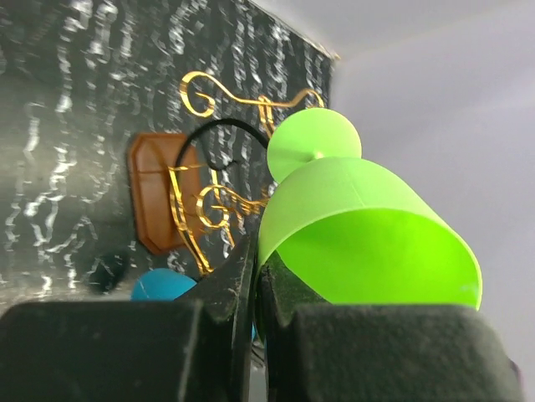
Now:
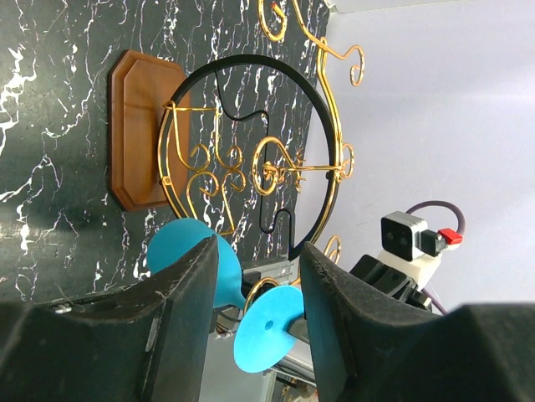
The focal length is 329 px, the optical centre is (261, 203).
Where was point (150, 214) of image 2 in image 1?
[173, 256]
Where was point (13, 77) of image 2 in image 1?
[60, 165]
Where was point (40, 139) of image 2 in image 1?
[80, 205]
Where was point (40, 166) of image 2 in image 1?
[82, 224]
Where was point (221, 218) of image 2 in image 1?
hidden
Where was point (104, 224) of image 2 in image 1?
[134, 265]
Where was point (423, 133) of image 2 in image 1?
[435, 153]
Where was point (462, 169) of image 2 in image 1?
[481, 182]
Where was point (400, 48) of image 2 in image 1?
[401, 78]
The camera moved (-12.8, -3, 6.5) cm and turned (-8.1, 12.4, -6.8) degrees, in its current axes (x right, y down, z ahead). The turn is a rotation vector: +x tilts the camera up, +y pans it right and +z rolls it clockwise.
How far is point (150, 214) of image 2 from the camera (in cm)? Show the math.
Match in image 1: (173, 256)
Lens distortion: small
Corrected for the turn = (173, 256) rotated by (8.1, -12.4, 6.8) degrees = (89, 196)
Parallax in x = 89 - 150 = -61 px
Pixels from centre = 89 - 261 = -172 px
Depth = (focal length × move right - pixels from centre × move ahead) / parallax = (329 × (-12.8) - (-172) × 6.5) / (-61) = (-4211.2 - (-1118)) / (-61) = -3093.2 / (-61) = 50.7 cm
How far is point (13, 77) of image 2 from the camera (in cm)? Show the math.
Match in image 1: (60, 165)
Lens distortion: small
Corrected for the turn = (60, 165) rotated by (8.1, -12.4, 6.8) degrees = (-54, 71)
Parallax in x = -54 - 13 = -67 px
Pixels from centre = -54 - 261 = -315 px
Depth = (focal length × move right - pixels from centre × move ahead) / parallax = (329 × (-12.8) - (-315) × 6.5) / (-67) = (-4211.2 - (-2047.5)) / (-67) = -2163.7 / (-67) = 32.3 cm
